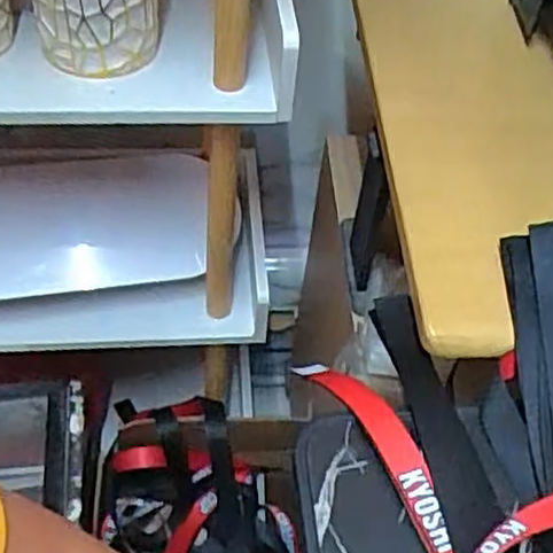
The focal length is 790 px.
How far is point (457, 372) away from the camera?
0.659 m

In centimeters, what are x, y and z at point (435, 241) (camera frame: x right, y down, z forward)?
(11.6, -2.6, 57.5)

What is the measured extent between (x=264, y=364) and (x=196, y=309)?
43.9cm

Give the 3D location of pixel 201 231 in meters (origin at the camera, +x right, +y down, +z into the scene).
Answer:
(-0.085, -0.052, 0.896)

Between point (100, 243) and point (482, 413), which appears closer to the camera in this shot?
point (482, 413)

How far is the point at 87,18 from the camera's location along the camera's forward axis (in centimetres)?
63.8

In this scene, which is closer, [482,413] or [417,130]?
[482,413]

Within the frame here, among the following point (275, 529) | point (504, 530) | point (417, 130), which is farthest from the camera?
point (275, 529)

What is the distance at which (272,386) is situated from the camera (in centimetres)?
134.1

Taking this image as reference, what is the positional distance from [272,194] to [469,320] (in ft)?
2.318

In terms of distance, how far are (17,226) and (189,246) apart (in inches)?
8.17

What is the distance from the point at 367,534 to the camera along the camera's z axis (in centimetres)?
45.8

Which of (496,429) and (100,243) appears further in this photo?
(100,243)

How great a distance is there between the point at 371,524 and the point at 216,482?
0.600 metres

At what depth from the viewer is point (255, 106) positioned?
0.642m

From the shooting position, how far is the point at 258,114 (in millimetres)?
644

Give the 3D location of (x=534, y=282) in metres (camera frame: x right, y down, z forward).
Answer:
(0.170, 0.004, 0.518)

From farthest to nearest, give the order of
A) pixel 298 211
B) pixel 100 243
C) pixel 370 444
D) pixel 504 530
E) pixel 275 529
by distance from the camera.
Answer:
pixel 298 211 → pixel 275 529 → pixel 100 243 → pixel 370 444 → pixel 504 530

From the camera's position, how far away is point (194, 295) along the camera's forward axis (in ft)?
2.959

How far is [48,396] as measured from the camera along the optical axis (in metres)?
0.965

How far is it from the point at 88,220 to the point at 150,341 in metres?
0.165

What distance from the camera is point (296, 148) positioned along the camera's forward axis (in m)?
1.112

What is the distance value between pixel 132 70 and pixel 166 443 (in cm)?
47.8
